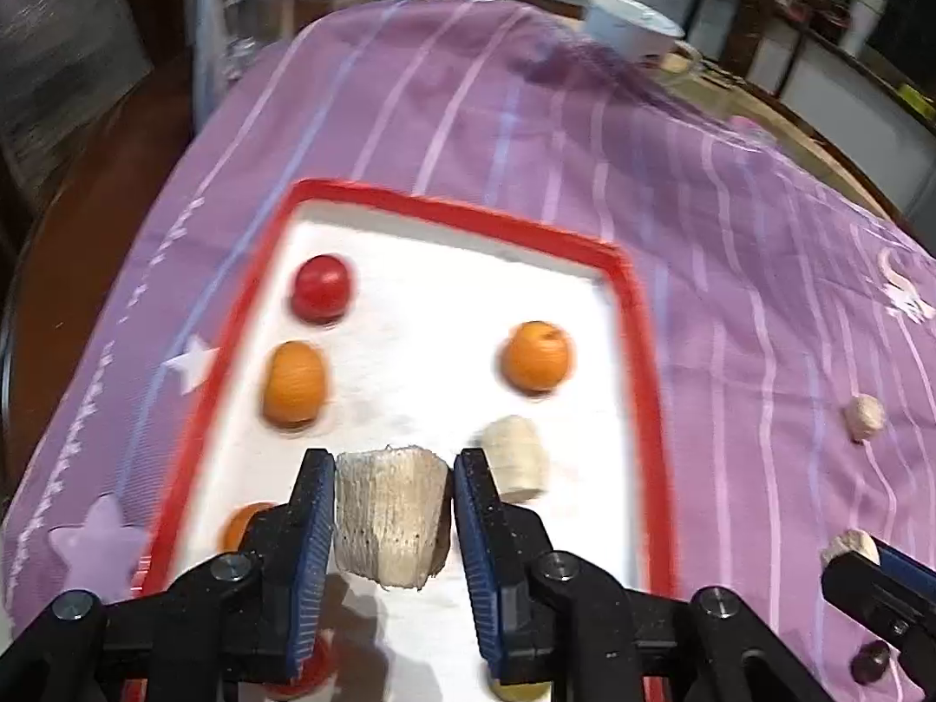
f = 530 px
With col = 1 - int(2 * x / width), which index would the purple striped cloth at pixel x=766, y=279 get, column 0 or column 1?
column 0

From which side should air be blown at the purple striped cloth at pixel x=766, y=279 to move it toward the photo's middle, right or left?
right

